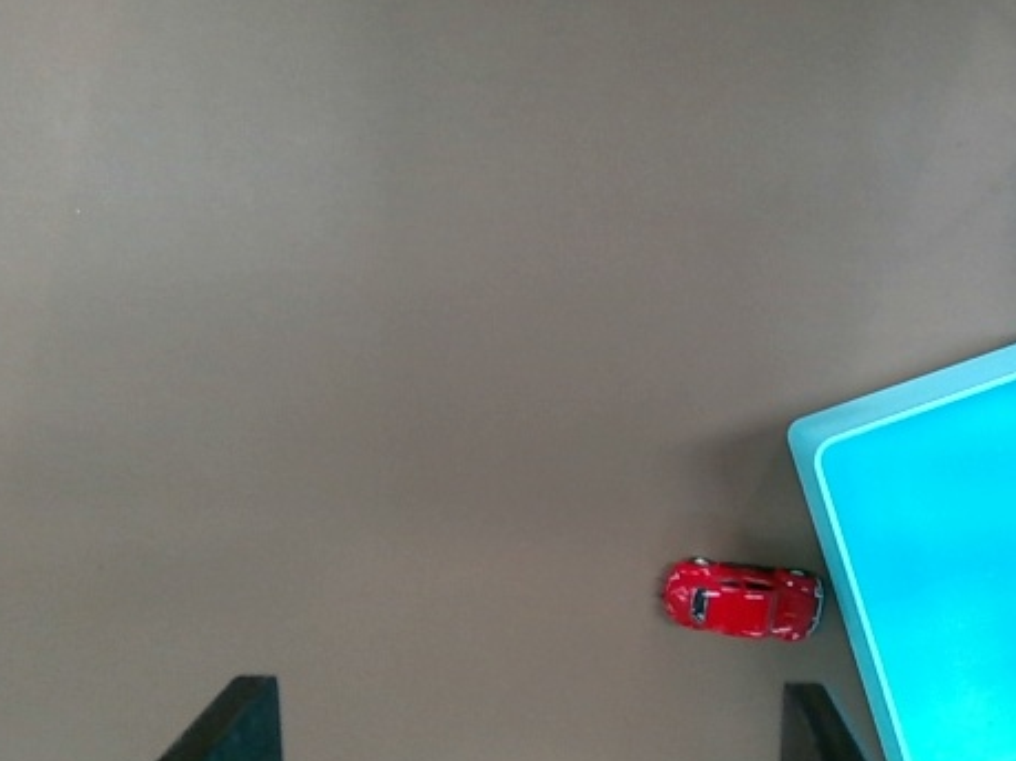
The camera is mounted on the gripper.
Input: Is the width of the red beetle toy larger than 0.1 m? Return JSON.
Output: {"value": false}
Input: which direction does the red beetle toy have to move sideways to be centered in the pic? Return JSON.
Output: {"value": "left"}
